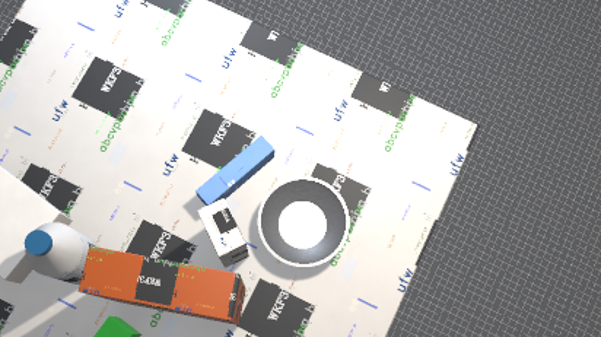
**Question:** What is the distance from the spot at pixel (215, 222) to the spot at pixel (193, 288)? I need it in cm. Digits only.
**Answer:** 13

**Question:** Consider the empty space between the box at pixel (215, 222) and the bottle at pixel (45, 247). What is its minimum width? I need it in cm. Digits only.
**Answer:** 16

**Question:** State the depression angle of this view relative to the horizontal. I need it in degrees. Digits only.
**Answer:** 76

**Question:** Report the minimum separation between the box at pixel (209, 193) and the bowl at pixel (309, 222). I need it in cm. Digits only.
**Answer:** 4

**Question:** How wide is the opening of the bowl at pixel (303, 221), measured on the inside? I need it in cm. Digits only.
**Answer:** 12

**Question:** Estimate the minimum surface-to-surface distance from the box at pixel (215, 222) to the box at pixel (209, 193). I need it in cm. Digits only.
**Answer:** 2

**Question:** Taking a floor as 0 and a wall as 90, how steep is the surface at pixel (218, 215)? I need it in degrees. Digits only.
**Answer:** 0

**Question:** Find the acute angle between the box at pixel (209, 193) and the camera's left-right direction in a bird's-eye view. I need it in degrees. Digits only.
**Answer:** 42

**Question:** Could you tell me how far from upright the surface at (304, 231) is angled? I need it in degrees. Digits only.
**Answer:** 90

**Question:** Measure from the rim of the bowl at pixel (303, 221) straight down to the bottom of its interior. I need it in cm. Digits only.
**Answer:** 3

